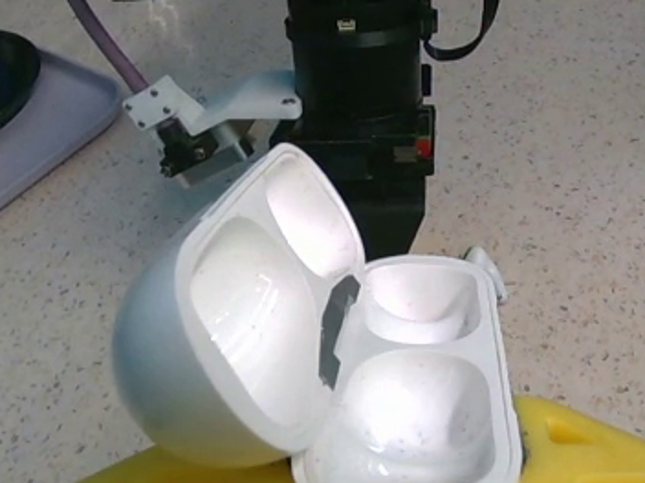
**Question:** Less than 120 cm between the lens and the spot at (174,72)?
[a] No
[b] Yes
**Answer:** [b] Yes

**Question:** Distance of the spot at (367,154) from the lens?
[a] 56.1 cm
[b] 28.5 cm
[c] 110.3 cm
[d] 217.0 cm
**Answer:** [b] 28.5 cm

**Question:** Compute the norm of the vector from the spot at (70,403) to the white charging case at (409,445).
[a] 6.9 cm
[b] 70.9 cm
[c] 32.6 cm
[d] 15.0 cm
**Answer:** [c] 32.6 cm

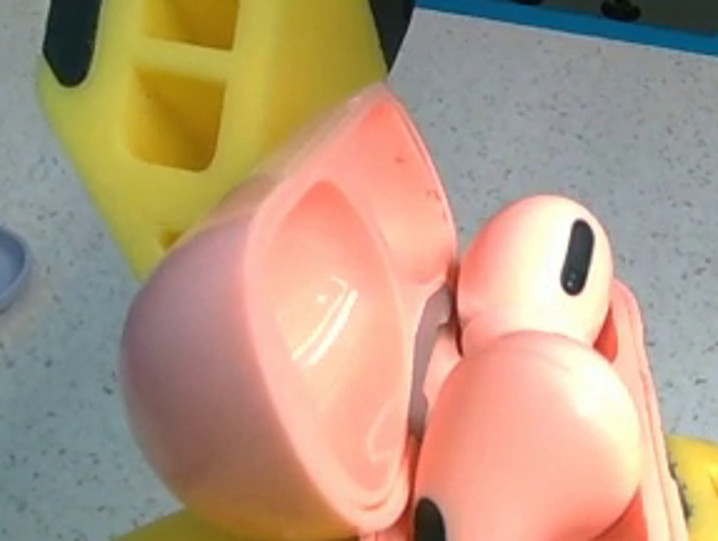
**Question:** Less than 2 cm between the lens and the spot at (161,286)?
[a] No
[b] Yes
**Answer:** [a] No

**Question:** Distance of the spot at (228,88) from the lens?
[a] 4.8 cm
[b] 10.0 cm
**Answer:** [b] 10.0 cm

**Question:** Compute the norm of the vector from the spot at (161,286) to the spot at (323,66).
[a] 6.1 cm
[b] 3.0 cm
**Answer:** [a] 6.1 cm

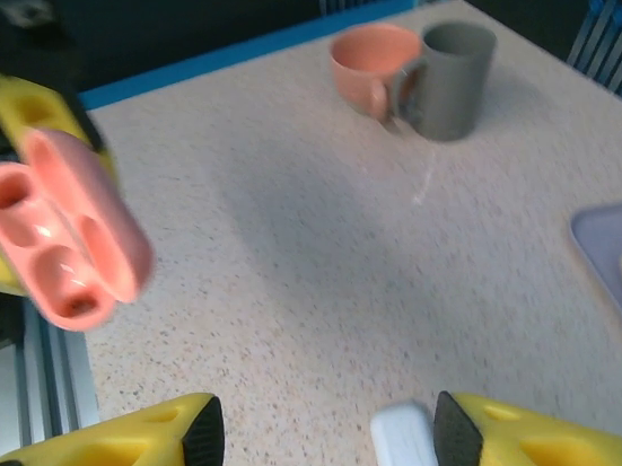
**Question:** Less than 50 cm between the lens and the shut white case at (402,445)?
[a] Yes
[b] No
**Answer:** [a] Yes

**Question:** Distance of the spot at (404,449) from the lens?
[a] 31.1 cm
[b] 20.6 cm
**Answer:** [a] 31.1 cm

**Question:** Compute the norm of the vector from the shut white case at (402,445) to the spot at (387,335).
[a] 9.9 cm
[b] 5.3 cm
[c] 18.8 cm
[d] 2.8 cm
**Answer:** [a] 9.9 cm

